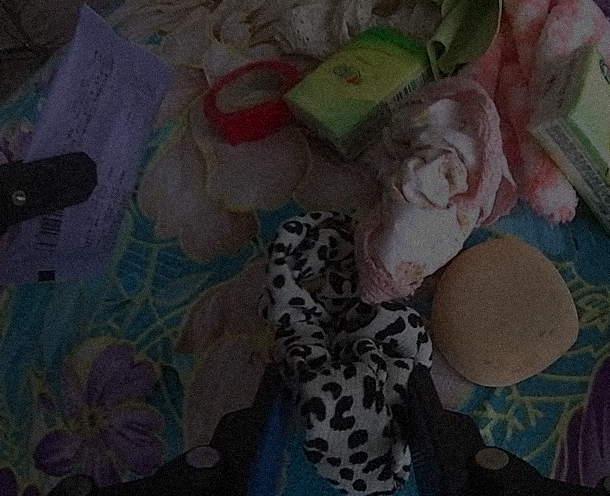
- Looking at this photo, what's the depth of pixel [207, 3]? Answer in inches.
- 13.2 in
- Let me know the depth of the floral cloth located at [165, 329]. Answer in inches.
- 6.8 in
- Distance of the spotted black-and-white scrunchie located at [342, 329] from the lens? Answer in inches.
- 4.9 in
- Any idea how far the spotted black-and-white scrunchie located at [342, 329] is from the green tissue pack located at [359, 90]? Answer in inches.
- 4.5 in
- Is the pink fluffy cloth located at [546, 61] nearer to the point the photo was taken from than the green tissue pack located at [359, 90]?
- yes
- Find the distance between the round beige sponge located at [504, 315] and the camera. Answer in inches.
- 4.9 in
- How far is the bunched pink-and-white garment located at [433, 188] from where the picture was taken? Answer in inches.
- 4.6 in
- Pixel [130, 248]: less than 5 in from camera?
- no
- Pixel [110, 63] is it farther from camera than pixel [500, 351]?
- yes
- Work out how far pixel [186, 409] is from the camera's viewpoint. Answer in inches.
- 5.9 in
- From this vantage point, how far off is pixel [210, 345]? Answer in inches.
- 6.4 in
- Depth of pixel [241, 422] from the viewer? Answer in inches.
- 3.6 in
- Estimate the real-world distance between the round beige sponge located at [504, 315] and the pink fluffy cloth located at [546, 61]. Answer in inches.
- 4.1 in
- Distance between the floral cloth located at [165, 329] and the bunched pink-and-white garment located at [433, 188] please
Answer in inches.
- 4.8 in
